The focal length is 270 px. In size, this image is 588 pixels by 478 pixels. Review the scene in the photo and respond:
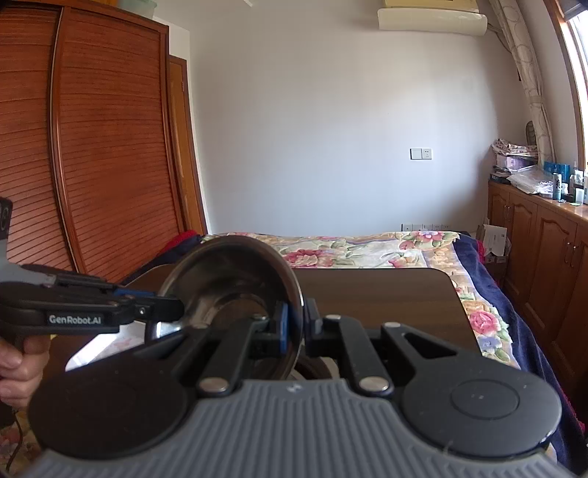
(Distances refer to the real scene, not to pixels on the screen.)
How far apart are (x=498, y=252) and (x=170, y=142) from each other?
2166mm

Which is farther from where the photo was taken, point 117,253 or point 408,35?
point 408,35

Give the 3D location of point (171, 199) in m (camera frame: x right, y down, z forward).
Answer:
(-0.668, -0.221, 1.342)

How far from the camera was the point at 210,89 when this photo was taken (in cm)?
206.2

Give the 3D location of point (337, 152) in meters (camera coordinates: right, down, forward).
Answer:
(0.320, -0.674, 1.986)

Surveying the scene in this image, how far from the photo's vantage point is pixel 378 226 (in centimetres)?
208.6

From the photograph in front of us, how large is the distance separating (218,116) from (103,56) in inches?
55.73

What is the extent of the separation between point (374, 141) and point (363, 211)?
556 millimetres

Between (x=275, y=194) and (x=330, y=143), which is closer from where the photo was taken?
(x=330, y=143)

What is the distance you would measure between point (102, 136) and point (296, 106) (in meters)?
1.480

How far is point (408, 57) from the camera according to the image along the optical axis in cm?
156.8

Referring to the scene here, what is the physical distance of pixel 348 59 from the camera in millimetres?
1705

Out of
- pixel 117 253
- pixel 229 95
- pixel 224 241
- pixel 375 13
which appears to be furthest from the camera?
pixel 229 95

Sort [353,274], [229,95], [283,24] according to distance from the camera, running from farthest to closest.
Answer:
[229,95]
[283,24]
[353,274]

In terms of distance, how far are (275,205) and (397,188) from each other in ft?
3.293

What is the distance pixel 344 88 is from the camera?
1798mm

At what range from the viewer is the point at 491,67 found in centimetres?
136.0

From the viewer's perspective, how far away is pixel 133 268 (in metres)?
1.086

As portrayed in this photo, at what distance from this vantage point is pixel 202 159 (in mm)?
2310

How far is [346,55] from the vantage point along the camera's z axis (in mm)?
1695

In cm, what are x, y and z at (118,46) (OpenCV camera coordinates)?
(-83.5, -91.5, 81.4)

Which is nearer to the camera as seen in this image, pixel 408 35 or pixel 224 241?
pixel 224 241

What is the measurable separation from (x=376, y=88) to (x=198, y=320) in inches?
81.46
